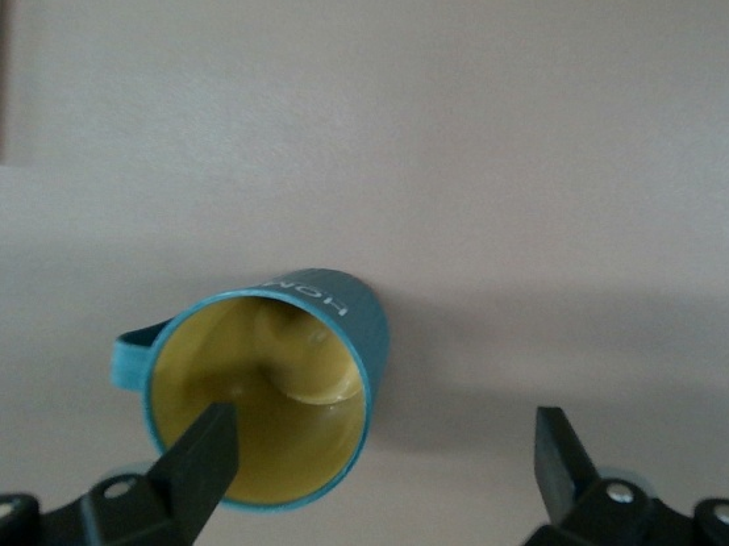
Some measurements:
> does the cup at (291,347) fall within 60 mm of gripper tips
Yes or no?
No
